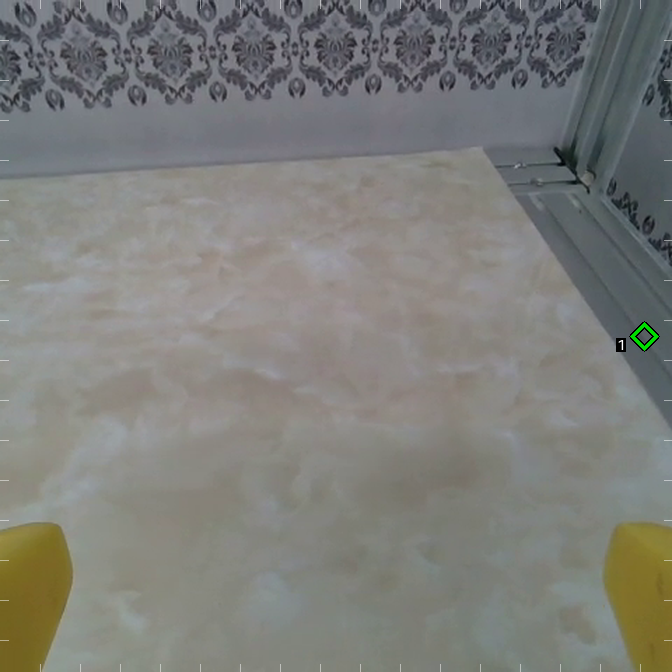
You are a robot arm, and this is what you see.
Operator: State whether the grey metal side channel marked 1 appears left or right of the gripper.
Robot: Right.
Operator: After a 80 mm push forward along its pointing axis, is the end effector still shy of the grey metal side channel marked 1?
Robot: Yes.
